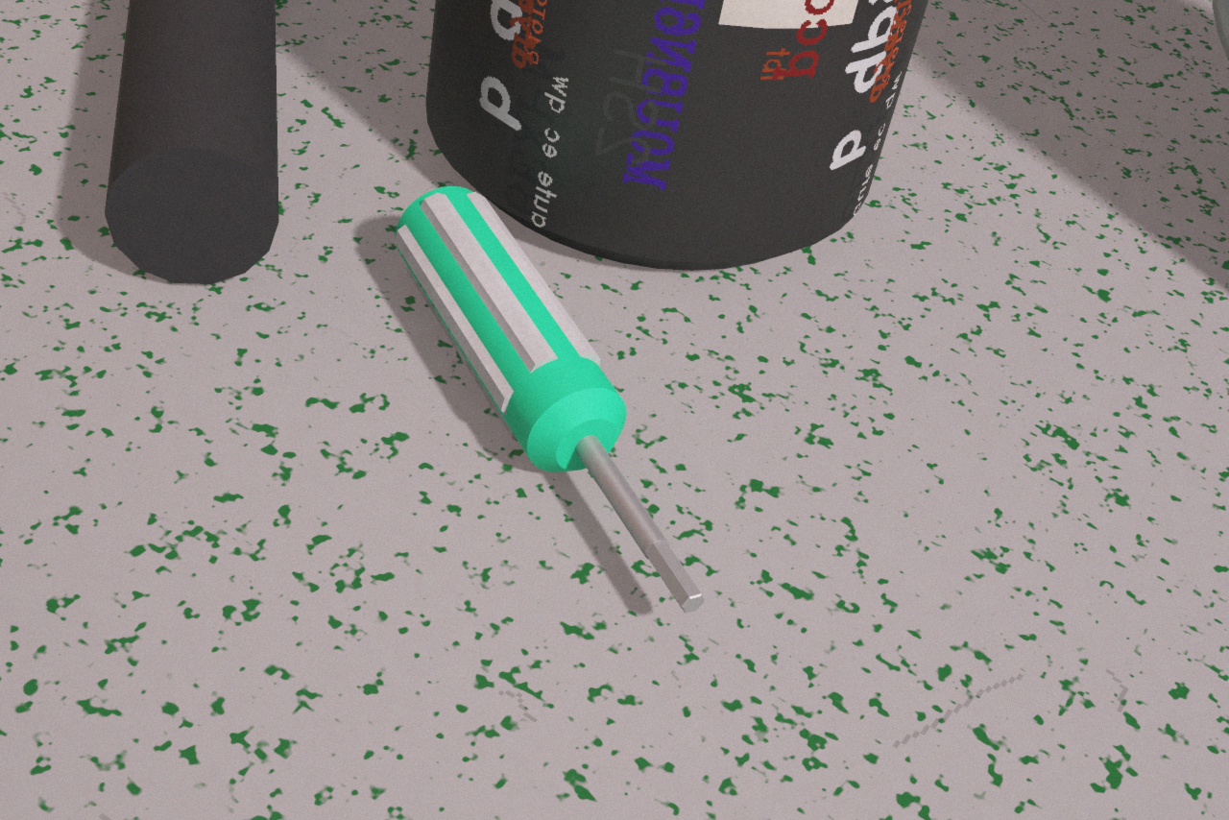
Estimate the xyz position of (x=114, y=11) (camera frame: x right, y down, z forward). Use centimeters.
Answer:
(-9.4, -7.5, 30.9)

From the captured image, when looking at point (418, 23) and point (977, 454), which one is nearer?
point (977, 454)

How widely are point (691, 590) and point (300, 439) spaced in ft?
0.202

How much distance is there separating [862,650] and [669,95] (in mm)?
88

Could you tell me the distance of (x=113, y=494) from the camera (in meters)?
0.216

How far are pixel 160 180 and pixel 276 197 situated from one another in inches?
0.68

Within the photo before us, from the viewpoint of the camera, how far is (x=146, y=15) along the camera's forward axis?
0.872 ft

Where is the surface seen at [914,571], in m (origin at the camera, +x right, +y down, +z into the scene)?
(0.042, 0.023, 0.229)

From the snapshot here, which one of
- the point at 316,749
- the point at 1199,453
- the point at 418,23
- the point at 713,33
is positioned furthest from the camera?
the point at 418,23

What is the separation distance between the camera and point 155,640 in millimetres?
199

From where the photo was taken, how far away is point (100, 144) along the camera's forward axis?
0.903 ft

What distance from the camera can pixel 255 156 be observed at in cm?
24.2

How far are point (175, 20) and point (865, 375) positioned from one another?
124mm

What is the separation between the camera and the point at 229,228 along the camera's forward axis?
0.244m

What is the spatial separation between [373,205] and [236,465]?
0.067m

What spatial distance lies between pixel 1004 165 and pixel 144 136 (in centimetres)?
16.6

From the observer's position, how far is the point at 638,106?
0.813 feet

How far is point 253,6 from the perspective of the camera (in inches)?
10.80

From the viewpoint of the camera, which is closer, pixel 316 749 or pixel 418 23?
pixel 316 749

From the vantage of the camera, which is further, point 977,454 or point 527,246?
point 527,246

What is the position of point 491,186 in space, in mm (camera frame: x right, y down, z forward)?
(-20, -37, 269)

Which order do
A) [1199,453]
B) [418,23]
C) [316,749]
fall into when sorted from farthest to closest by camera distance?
[418,23] > [1199,453] > [316,749]

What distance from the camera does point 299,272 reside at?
258 mm
